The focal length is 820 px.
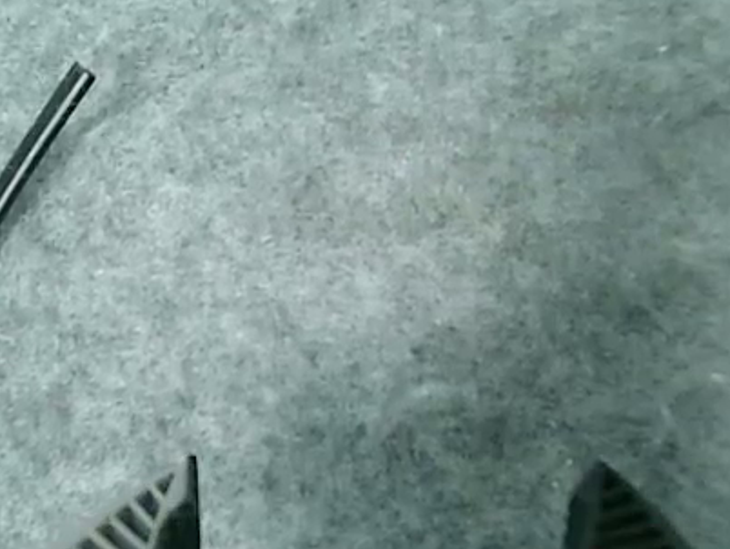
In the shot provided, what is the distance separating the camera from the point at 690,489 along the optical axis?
15.7 cm

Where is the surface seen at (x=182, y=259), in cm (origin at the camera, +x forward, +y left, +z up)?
(17.9, 4.0, 0.4)

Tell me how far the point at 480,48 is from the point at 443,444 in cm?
8.5

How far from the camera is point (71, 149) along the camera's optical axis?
0.622 ft

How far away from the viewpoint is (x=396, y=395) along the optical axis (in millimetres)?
167

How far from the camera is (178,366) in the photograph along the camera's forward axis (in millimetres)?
174

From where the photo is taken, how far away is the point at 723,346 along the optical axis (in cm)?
16.3

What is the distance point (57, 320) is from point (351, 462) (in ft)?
0.24

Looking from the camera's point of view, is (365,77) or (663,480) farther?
(365,77)

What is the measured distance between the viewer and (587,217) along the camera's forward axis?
0.564 feet

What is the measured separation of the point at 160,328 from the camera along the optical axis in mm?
176

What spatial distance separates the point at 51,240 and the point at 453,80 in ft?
0.32

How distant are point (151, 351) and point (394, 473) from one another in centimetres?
5.9

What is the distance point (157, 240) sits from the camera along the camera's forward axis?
181 mm

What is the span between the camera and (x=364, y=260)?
0.17 metres

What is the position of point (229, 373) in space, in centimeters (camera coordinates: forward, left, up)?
(17.2, 2.9, -2.1)

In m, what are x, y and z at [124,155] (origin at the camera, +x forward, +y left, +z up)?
(0.187, 0.056, 0.028)

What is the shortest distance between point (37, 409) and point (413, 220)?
0.09 meters
